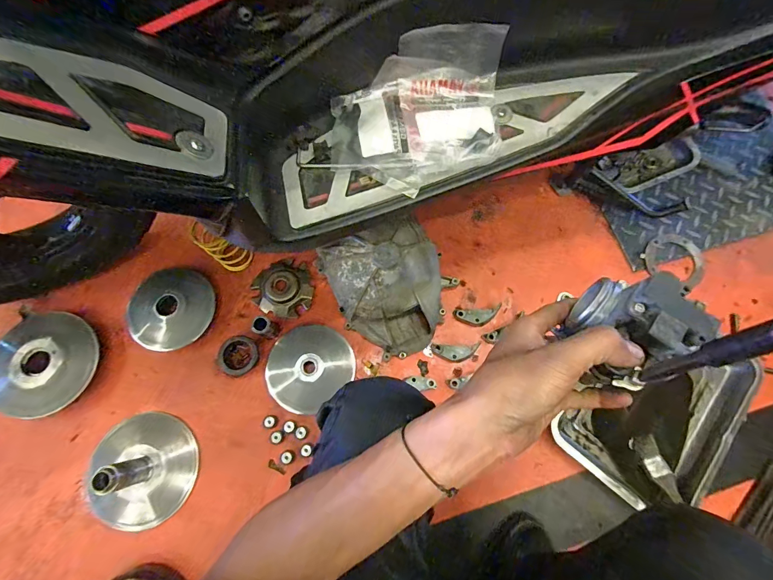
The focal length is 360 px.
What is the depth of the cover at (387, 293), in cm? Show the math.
Opposite edges: (364, 229), (419, 351)
Physical span ≈ 24.1 cm
Span in the image = √((419 - 364)² + (351 - 229)²) = 134 px
Distance = focal length · physical span / span in the image = 360 · 24.1 / 134 = 64.7 cm
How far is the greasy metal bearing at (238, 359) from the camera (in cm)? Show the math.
Opposite edges: (217, 356), (259, 356)
Physical span ≈ 7.4 cm
Span in the image = 259 - 217 = 42 px
Distance = focal length · physical span / span in the image = 360 · 7.4 / 42 = 63.4 cm
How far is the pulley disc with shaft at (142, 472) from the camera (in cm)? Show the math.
Opposite edges: (142, 412), (142, 532)
Physical span ≈ 19.4 cm
Span in the image = 532 - 412 = 120 px
Distance = focal length · physical span / span in the image = 360 · 19.4 / 120 = 58.2 cm
